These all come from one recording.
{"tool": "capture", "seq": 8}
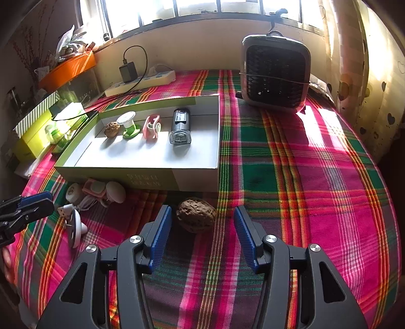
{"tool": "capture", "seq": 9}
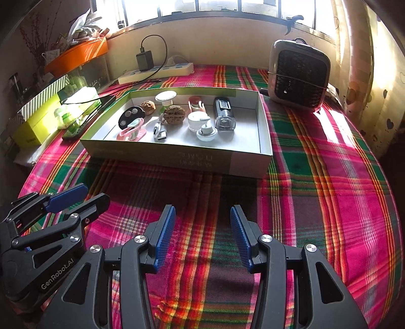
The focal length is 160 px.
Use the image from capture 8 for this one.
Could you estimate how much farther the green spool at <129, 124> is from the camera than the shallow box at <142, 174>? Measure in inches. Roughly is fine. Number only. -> 3
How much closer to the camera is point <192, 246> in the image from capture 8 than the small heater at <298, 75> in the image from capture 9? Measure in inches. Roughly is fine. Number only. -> 3
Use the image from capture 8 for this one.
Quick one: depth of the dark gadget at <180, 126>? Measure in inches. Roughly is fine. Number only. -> 8
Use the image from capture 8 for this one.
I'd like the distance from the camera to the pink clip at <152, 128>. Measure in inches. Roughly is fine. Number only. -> 9
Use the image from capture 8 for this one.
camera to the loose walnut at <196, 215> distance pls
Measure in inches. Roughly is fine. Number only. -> 4
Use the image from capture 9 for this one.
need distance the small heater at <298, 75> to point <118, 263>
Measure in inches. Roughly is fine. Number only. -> 13
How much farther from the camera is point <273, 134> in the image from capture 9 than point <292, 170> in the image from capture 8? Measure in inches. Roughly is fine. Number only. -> 2
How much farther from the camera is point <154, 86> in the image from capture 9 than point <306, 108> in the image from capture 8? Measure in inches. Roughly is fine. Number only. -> 4
